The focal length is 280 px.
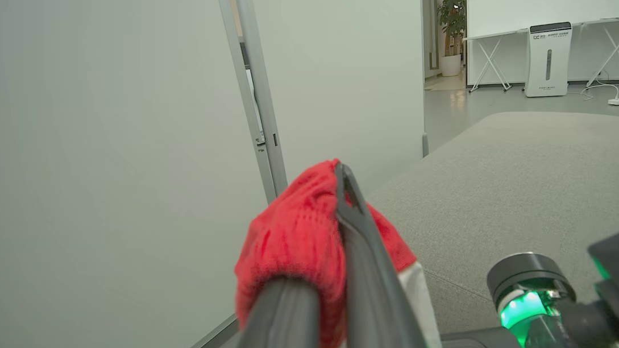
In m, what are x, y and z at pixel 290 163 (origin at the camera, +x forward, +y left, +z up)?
(0.819, 0.055, 0.031)

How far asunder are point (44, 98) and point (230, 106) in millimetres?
331

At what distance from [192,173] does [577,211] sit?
0.746m

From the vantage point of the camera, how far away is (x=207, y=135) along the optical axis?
2.095ft

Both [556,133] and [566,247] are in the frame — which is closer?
[566,247]

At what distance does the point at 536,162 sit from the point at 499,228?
0.298 m

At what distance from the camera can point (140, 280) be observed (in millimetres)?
584

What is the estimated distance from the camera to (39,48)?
0.421 metres

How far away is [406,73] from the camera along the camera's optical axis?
122.2 centimetres

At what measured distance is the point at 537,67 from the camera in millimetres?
2652

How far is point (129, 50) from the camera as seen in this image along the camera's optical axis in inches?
19.94

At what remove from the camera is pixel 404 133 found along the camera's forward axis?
1282 millimetres

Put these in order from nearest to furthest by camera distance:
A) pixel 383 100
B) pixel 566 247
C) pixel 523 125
pixel 566 247 → pixel 523 125 → pixel 383 100

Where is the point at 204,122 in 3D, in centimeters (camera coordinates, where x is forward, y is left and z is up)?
(63.0, 23.5, 11.6)

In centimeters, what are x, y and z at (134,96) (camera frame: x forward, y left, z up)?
(52.7, 33.0, 14.7)

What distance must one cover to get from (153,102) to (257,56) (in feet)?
0.902

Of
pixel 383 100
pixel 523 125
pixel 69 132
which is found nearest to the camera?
pixel 69 132

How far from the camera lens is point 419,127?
1.377 meters

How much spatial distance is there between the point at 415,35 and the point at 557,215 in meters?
1.058

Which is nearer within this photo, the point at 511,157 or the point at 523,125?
the point at 511,157

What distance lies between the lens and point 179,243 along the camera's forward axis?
24.78 inches

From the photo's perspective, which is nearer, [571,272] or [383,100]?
[571,272]

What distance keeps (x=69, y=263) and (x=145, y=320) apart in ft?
0.662
